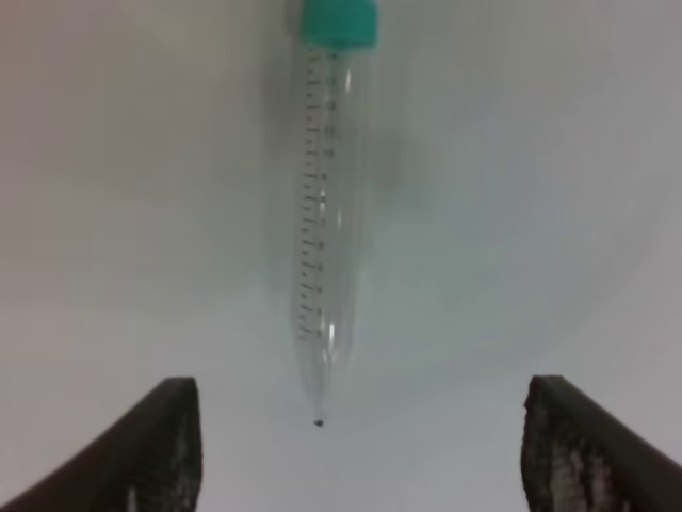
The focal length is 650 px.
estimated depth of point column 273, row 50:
194 mm
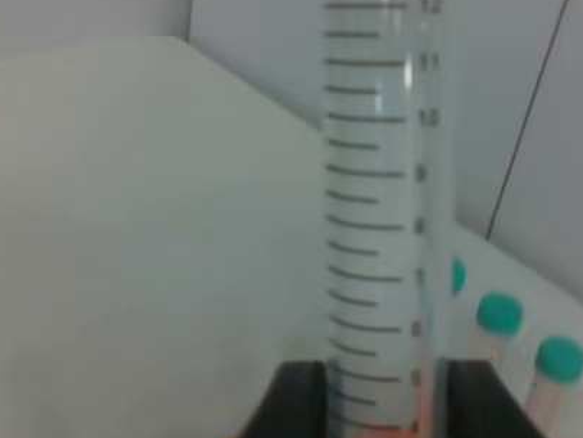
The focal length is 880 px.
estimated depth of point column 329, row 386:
110 mm
